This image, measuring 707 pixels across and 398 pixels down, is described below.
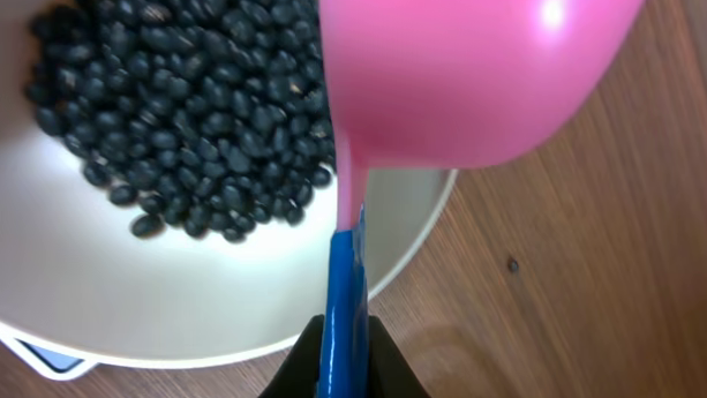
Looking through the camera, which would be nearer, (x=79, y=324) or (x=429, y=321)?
(x=79, y=324)

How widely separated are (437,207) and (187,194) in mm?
101

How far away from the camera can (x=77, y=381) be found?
0.643 feet

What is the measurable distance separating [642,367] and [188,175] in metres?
0.405

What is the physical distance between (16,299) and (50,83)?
0.079m

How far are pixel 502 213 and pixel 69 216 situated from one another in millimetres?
245

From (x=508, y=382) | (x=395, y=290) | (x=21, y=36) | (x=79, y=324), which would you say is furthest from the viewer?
(x=508, y=382)

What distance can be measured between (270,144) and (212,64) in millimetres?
37

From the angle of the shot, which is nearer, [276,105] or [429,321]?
[276,105]

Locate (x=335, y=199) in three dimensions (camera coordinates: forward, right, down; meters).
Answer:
(0.179, -0.009, 0.000)

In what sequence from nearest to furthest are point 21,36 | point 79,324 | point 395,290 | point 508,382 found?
point 79,324 → point 21,36 → point 395,290 → point 508,382

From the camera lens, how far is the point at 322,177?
17.4 cm

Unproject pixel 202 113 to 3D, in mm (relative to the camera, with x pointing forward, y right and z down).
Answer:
(143, -58, -33)

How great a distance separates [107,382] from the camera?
0.201m

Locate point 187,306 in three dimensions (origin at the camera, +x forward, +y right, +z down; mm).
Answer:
(132, -59, 38)

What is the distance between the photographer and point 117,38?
0.131 m

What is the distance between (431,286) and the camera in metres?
0.255

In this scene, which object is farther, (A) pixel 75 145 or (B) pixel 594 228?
(B) pixel 594 228

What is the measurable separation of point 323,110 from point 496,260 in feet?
0.583

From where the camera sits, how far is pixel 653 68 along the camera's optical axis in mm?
285

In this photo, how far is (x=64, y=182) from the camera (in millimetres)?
140

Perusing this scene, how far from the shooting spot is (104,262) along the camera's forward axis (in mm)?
133

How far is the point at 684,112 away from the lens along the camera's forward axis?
0.302 metres
